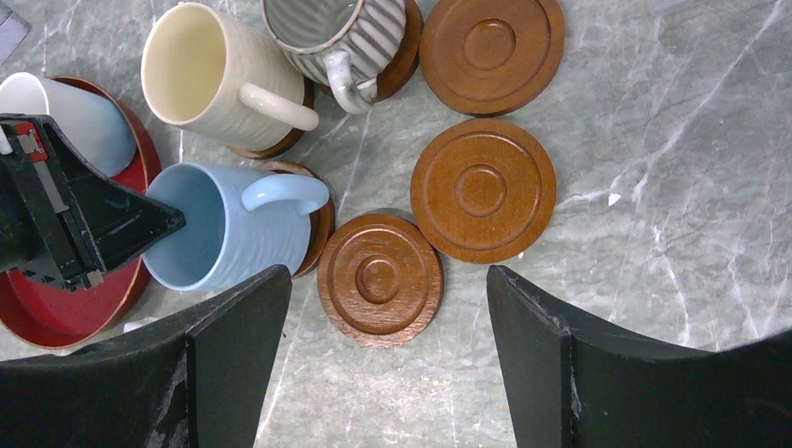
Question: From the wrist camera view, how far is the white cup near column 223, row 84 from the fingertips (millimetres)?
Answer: 212 millimetres

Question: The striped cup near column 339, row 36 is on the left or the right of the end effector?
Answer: left

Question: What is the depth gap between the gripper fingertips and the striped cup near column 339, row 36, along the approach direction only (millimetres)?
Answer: 182 millimetres

